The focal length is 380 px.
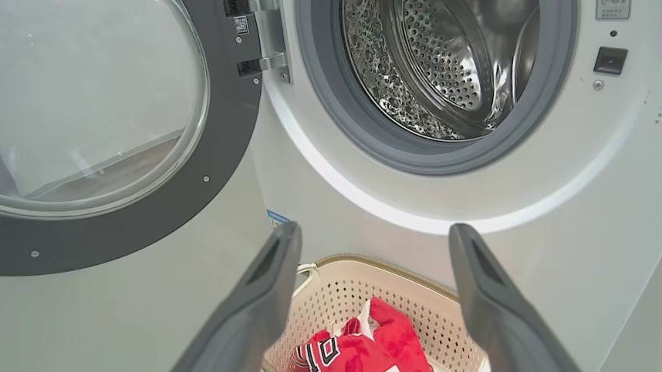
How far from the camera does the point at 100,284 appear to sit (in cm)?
71.6

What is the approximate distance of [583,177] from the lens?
31.6 centimetres

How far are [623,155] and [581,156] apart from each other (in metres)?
0.035

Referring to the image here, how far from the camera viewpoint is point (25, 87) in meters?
0.330

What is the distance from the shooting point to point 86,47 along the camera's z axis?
0.346m

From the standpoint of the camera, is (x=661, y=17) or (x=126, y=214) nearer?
(x=661, y=17)

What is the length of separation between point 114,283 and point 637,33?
32.38 inches

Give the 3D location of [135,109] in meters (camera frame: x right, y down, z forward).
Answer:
(-0.189, -0.073, 0.381)

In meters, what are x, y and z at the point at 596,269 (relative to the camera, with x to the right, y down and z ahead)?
(0.252, 0.080, 0.341)

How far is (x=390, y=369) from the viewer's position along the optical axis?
403mm

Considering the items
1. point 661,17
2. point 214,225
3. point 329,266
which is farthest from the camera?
point 214,225

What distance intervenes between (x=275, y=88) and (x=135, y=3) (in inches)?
7.23

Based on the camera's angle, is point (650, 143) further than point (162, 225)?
No

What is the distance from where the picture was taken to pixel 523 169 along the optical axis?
0.357m

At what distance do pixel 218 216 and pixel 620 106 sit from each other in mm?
765

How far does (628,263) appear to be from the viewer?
0.320 metres

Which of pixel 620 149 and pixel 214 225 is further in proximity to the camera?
pixel 214 225

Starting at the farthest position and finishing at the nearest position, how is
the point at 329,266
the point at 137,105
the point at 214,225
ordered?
the point at 214,225 > the point at 329,266 > the point at 137,105

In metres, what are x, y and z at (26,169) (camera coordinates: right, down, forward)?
(-0.267, -0.015, 0.345)

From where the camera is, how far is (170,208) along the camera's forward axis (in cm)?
44.6

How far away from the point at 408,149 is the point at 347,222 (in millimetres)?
145

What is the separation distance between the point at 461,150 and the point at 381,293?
0.246m

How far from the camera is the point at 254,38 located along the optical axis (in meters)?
0.439
